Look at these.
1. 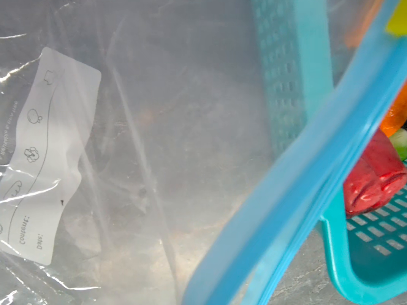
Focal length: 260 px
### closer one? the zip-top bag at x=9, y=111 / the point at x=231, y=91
the zip-top bag at x=9, y=111

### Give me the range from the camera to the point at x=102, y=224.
around 201 mm

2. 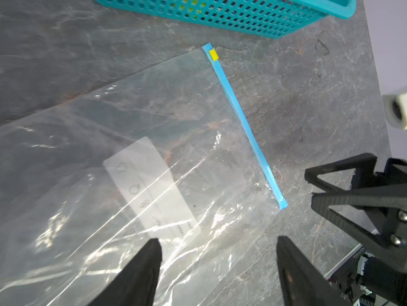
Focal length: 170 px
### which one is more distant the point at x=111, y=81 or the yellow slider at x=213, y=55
the yellow slider at x=213, y=55

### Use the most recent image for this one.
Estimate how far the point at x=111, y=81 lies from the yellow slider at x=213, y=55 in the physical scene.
around 140 mm

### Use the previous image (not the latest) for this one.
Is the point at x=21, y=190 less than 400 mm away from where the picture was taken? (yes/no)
yes

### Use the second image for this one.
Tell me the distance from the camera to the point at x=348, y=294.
around 316 mm

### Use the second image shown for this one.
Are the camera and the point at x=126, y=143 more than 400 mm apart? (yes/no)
no

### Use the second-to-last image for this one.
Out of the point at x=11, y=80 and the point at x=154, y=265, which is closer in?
the point at x=11, y=80

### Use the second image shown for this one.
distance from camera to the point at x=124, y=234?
around 196 mm

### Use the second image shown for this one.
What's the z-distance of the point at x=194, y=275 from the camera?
around 221 mm

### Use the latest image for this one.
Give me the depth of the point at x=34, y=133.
around 174 mm

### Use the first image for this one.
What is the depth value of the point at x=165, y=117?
around 210 mm

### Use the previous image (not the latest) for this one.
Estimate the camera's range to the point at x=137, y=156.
around 205 mm

